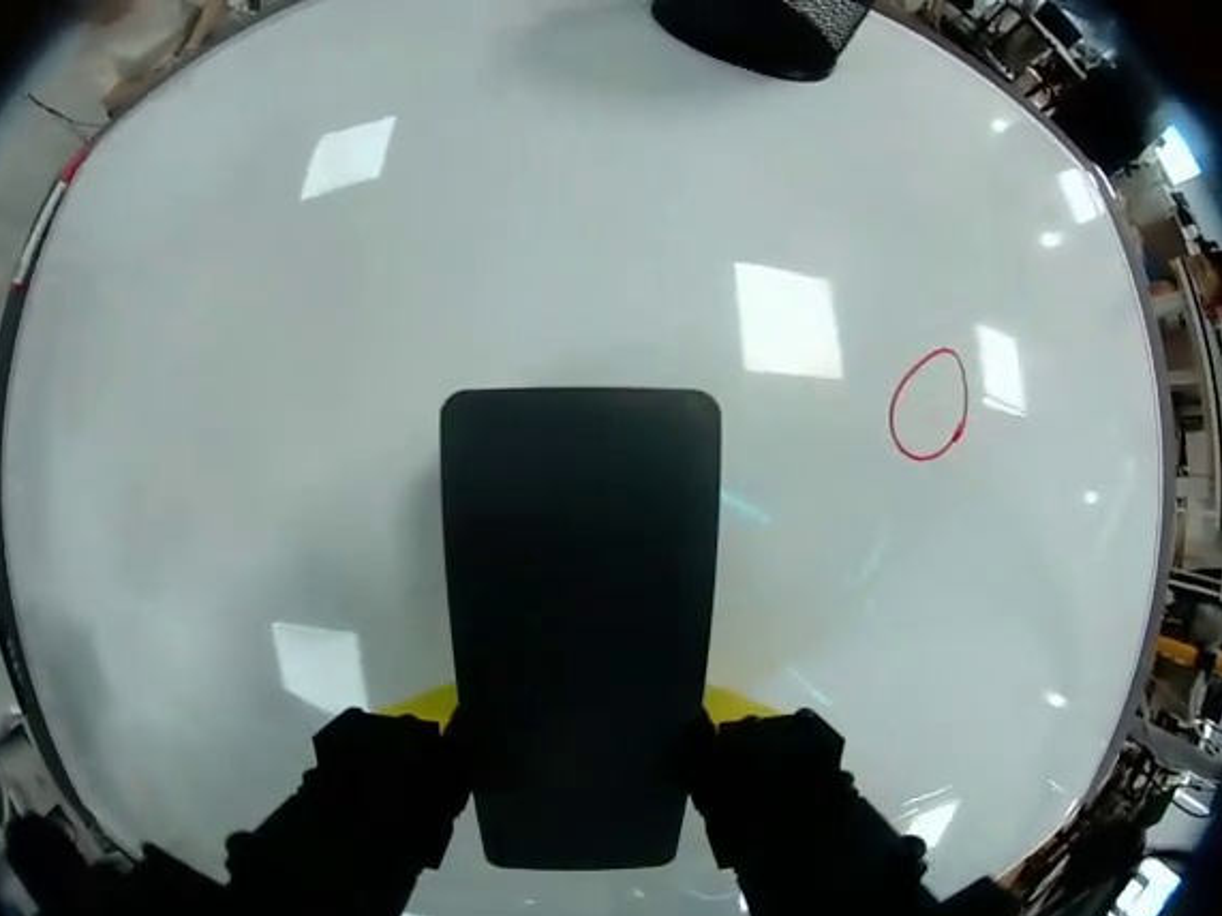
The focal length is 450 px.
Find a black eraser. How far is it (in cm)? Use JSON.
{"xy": [583, 602], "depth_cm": 8.0}
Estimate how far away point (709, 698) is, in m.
0.091
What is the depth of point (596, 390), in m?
0.075
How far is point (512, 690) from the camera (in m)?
0.083
